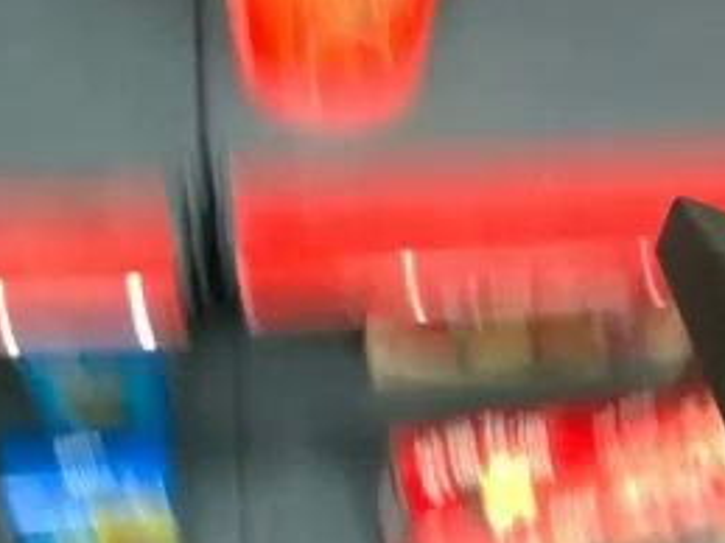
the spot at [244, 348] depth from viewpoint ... 70.9 cm
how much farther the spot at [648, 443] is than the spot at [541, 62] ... 24.4 cm
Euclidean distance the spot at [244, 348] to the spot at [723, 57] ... 45.1 cm
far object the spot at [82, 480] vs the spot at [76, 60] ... the spot at [82, 480]
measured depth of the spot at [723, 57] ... 34.0 cm
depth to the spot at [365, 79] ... 30.4 cm
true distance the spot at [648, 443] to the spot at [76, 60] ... 41.6 cm
